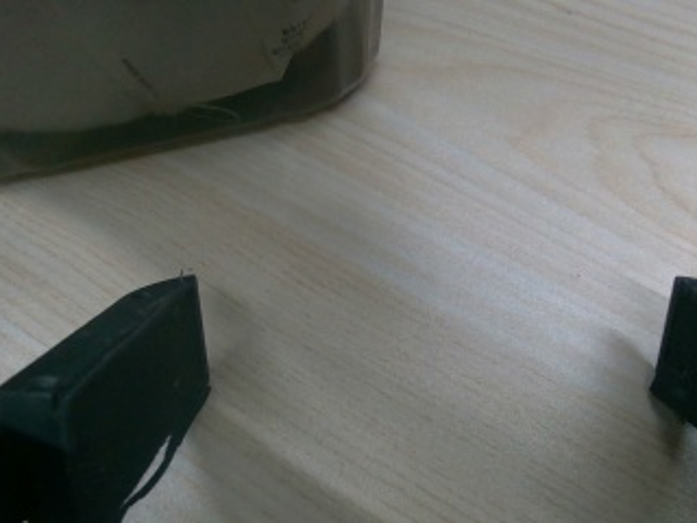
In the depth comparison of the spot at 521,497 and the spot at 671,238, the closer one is the spot at 521,497.
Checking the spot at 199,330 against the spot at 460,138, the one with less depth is the spot at 199,330.
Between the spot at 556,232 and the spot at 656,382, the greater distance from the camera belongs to the spot at 556,232.
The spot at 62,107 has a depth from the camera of 4 inches.
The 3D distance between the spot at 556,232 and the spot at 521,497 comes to 2 inches.
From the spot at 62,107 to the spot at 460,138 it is 4 inches.
